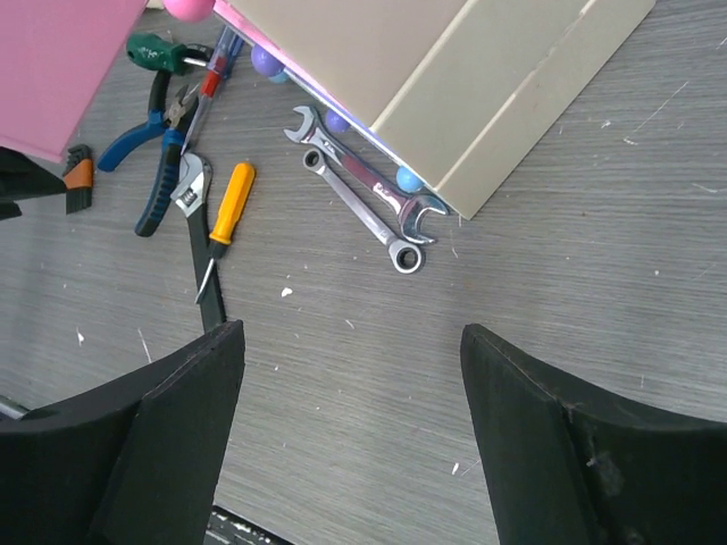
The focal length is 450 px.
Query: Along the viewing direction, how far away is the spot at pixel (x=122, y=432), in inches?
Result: Approx. 2.9 inches
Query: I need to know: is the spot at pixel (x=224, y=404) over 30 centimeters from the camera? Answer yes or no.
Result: No
